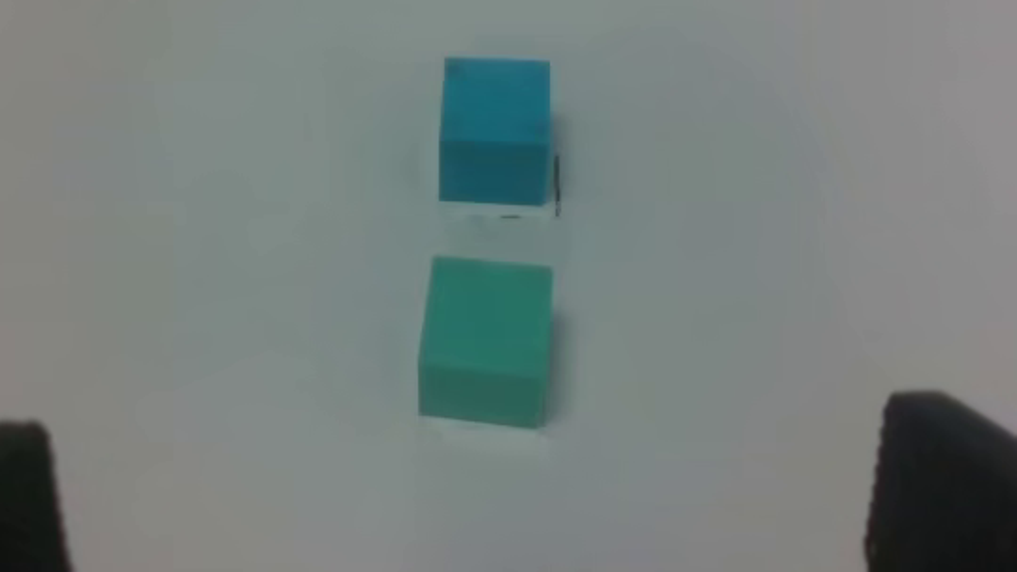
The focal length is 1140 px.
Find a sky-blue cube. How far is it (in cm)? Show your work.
Pixel: (496, 123)
Opposite edges: (493, 202), (498, 59)
Size in pixels = √((498 − 493)² + (202 − 59)²) = 143 px
Real size ≈ 5.4 cm
Depth = focal length × real size ÷ size in pixels = 1140 × 5.4 ÷ 143 = 43.0 cm
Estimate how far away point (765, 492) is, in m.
0.370
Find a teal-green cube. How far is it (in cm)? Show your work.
Pixel: (486, 326)
Opposite edges: (479, 421), (494, 262)
Size in pixels = √((494 − 479)² + (421 − 262)²) = 160 px
Real size ≈ 5.3 cm
Depth = focal length × real size ÷ size in pixels = 1140 × 5.3 ÷ 160 = 37.8 cm
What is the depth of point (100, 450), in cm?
37.9
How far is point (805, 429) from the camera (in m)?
0.383
